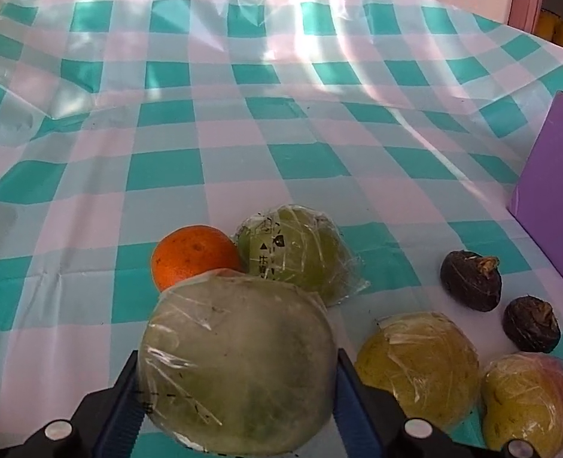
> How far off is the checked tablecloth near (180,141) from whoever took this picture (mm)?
307 mm
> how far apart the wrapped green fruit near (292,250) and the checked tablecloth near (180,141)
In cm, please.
18.6 cm
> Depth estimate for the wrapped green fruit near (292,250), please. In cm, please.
17.0 cm
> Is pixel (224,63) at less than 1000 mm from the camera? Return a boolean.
True
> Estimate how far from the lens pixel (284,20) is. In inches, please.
19.5 in
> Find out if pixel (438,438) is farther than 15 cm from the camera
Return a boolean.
False
